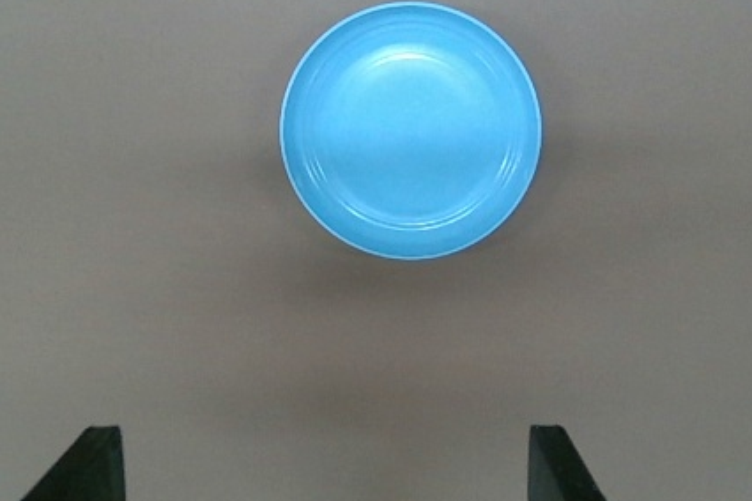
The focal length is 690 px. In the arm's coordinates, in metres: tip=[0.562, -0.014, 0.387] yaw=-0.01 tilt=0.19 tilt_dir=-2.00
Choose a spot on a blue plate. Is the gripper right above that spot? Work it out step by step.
Blue plate: at (411, 107)
Spot straight below the gripper: (397, 131)
Gap right in the picture ≈ 0.011 m
Gap up in the picture ≈ 0.019 m
Picture right, in the arm's axes = (cos(yaw), sin(yaw)) = (cos(-0.01), sin(-0.01)) = (1.000, -0.010)
Picture up, in the arm's axes = (-sin(yaw), cos(yaw)) = (0.010, 1.000)
Move = gap right * picture right + gap up * picture up = 0.011 * (1.000, -0.010) + 0.019 * (0.010, 1.000) = (0.011, 0.019) m
Goal = tip + move = (0.562, -0.014) + (0.011, 0.019) = (0.573, 0.005) m
Length of the move = sqrt(0.011^2 + 0.019^2) = 0.022 m
Lined up (within 0.02 m)? 0.022 >= 0.02, so no
